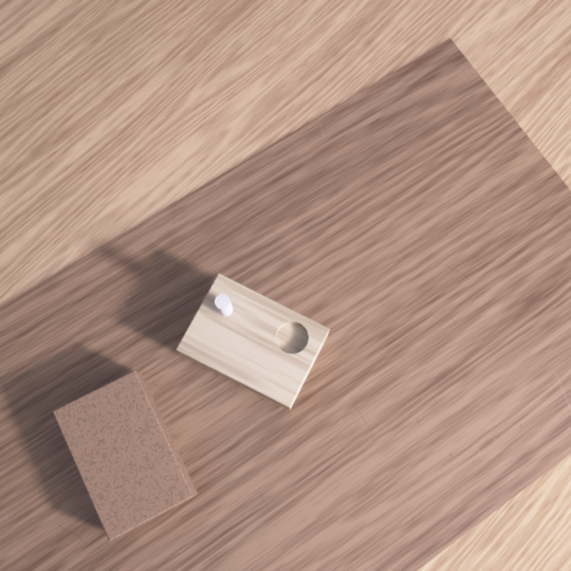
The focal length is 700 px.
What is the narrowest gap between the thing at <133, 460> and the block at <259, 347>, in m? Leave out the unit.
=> 0.03
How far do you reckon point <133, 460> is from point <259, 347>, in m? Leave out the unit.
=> 0.11
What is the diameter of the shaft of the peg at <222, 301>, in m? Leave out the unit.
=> 0.01
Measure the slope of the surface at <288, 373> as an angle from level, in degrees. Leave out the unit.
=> 0
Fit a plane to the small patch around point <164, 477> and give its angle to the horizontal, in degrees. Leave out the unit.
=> 0
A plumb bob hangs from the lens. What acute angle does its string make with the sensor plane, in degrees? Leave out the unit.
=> 76
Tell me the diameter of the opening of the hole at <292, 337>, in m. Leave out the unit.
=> 0.02
